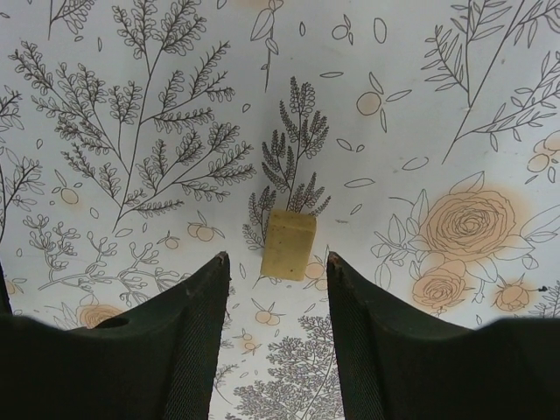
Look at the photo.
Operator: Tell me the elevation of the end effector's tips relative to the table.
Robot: Approximately 2.4 centimeters.
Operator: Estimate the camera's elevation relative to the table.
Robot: Approximately 13.9 centimeters.
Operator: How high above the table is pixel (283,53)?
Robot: Approximately 0.0 centimeters.
